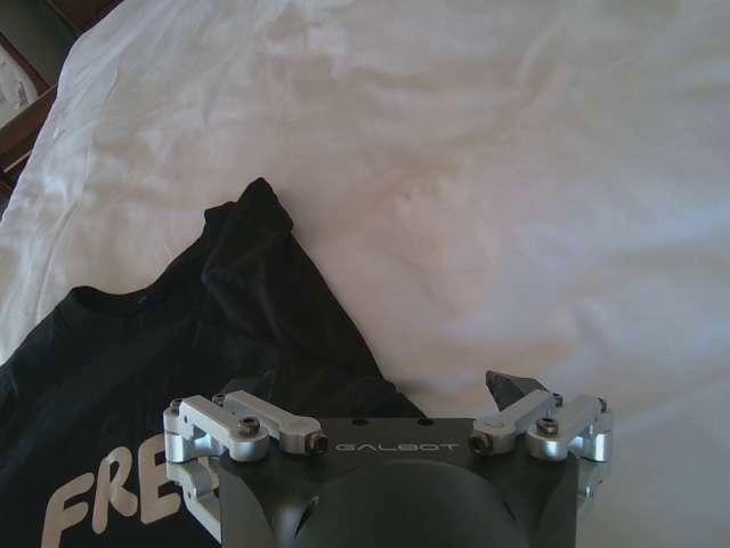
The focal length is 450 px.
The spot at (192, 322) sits 34.8 cm from the camera.
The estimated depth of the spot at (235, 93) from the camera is 54.6 cm.
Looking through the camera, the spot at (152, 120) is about 63.8 cm away.
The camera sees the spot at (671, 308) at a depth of 21.1 cm.
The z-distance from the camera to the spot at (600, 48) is 31.8 cm.
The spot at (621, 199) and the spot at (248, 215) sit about 27.5 cm from each other.
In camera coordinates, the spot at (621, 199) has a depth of 25.2 cm.
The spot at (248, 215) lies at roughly 37.9 cm from the camera.
